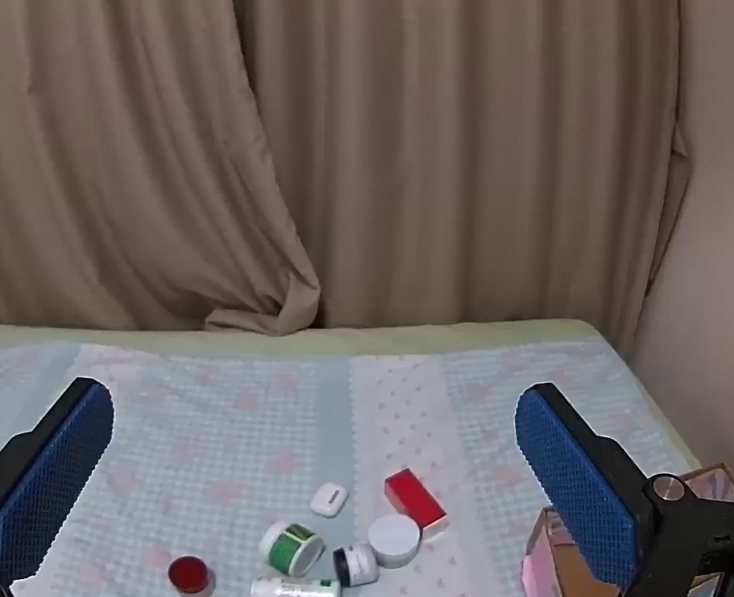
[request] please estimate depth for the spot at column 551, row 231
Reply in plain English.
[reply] 104.4 centimeters.
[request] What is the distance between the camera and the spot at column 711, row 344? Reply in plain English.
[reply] The spot at column 711, row 344 sits about 85.4 centimeters away.
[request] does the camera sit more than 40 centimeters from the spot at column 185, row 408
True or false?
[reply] True.
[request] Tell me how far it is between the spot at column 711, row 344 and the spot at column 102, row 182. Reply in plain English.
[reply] Close to 138.8 centimeters.
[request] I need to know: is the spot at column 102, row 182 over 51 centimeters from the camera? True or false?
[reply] True.
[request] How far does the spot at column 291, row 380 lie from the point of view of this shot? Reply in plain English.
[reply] Depth: 99.4 centimeters.
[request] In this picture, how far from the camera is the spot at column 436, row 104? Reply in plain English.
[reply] 89.1 centimeters.
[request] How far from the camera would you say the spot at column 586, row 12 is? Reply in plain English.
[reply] Depth: 82.2 centimeters.
